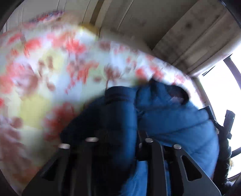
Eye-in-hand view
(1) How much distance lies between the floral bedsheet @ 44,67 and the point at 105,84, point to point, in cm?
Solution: 12.9 cm
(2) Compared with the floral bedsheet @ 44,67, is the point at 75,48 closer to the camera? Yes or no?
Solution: No.
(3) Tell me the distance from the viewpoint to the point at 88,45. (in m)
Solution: I'd estimate 0.229 m.
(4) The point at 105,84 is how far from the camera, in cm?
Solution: About 18.8 cm from the camera.
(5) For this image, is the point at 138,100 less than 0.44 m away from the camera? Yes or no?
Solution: Yes.
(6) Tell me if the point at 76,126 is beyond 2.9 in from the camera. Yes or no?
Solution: Yes.
